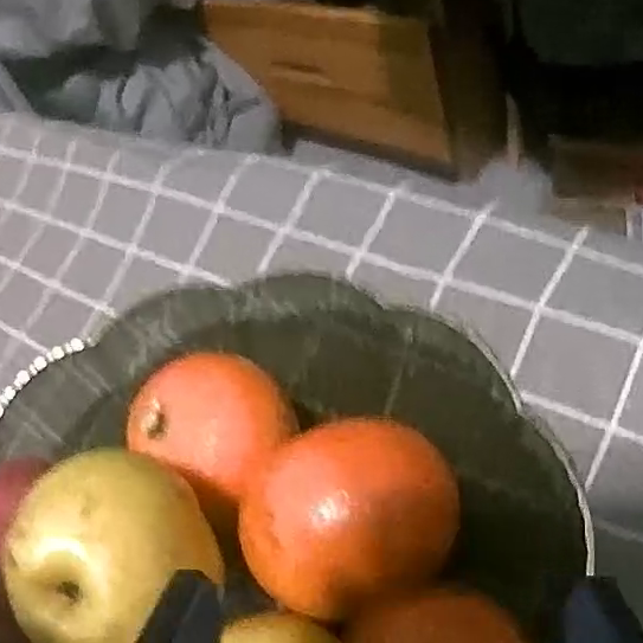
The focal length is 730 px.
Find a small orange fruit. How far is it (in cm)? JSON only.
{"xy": [351, 515], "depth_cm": 19.5}
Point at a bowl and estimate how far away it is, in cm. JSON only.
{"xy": [345, 354], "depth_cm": 25.5}
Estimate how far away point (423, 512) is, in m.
0.199
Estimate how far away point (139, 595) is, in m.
0.165
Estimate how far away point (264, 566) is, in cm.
20.3
